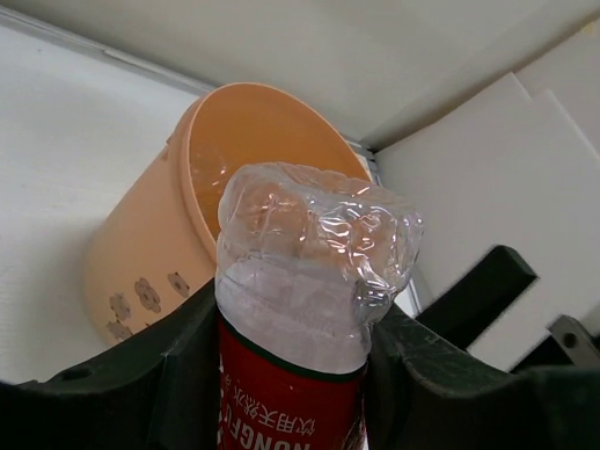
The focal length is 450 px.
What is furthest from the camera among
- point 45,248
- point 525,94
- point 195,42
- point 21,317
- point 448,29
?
point 525,94

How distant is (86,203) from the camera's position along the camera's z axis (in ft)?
1.700

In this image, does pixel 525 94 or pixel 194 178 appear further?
pixel 525 94

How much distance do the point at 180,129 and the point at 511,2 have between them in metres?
0.686

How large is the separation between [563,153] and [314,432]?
896 mm

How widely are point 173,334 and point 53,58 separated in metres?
0.598

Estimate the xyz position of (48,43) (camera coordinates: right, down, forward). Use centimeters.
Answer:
(-31.5, -22.7, 57.7)

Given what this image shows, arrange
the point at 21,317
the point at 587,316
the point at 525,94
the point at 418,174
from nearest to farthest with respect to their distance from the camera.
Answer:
1. the point at 587,316
2. the point at 21,317
3. the point at 525,94
4. the point at 418,174

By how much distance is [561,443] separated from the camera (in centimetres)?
3.2

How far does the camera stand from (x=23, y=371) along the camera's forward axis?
15.99 inches

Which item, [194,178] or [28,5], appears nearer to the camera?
[194,178]

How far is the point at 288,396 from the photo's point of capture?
104mm

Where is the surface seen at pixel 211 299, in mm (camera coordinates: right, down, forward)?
(-24, 20, 122)

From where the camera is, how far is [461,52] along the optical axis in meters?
0.849

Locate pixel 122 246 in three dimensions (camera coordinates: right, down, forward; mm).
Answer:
(-151, 18, 387)

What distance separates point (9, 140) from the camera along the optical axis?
1.608ft

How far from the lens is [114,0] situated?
0.612m

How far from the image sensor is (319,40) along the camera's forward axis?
0.749 m

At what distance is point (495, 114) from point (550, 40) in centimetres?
16.6

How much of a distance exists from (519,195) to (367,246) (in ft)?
2.856

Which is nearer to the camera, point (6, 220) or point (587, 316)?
point (587, 316)

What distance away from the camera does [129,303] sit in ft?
1.286

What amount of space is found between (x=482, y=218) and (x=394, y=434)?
907mm
